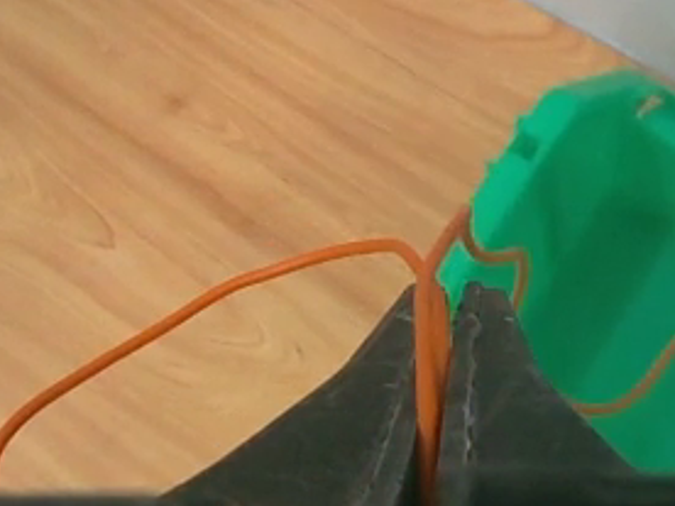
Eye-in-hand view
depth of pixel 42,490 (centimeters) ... 34
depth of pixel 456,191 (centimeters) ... 34
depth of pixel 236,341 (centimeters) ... 34
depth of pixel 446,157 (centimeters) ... 34
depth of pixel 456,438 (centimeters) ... 9
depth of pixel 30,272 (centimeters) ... 36
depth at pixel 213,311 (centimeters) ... 34
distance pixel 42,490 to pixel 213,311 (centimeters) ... 7
